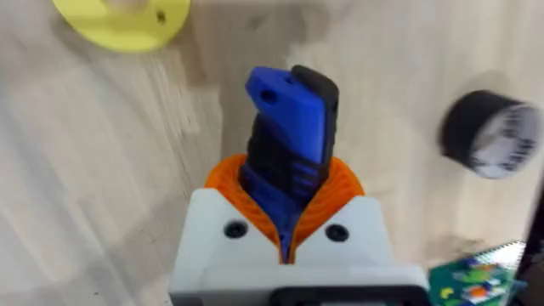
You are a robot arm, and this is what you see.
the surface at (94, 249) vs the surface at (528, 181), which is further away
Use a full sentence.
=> For the surface at (94, 249) versus the surface at (528, 181), the deeper object is the surface at (528, 181).
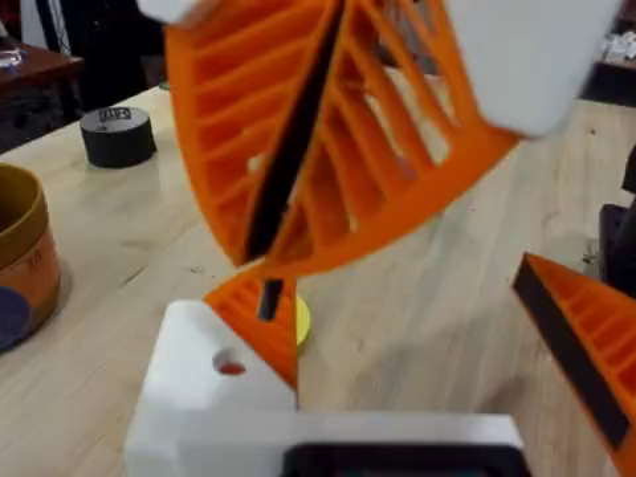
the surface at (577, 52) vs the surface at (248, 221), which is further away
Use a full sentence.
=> For the surface at (577, 52) versus the surface at (248, 221), the deeper object is the surface at (248, 221).
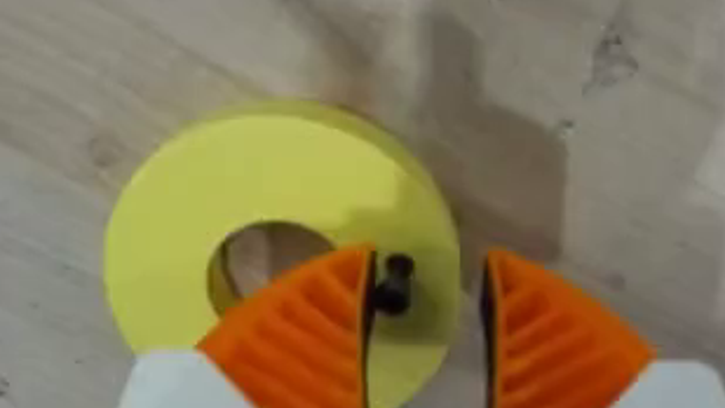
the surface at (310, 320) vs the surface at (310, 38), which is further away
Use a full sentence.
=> For the surface at (310, 320) versus the surface at (310, 38), the deeper object is the surface at (310, 38).
